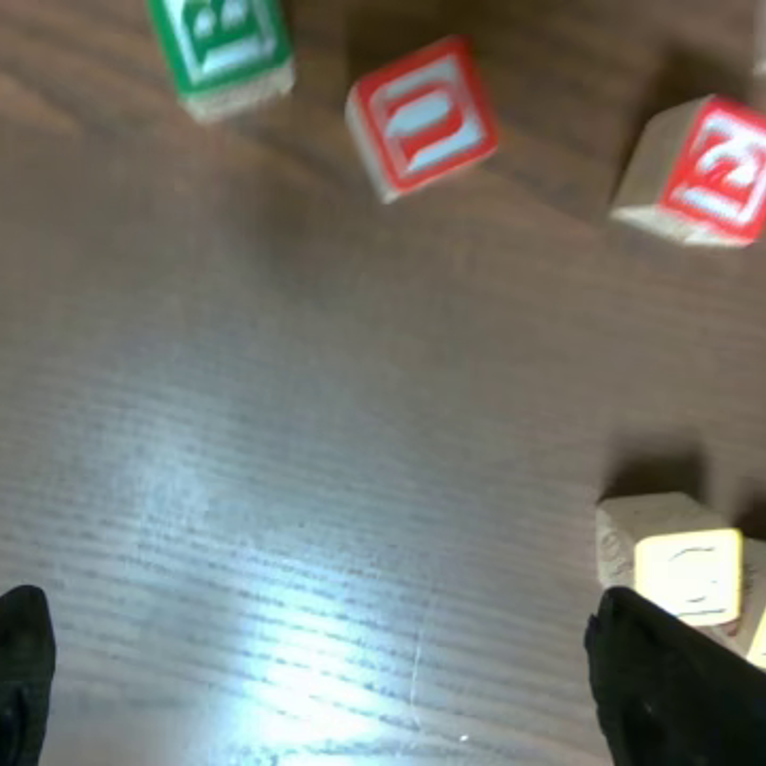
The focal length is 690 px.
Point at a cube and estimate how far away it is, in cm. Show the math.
Location: (418, 113)
Edge pixels: (396, 63), (447, 173)
Apparent span = √((447 − 396)² + (173 − 63)²) = 121 px
Actual span ≈ 3.0 cm
Depth = focal length × actual span ÷ apparent span = 690 × 3.0 ÷ 121 = 17.1 cm
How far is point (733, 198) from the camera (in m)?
0.179
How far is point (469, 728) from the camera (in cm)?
24.5
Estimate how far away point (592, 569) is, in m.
0.233
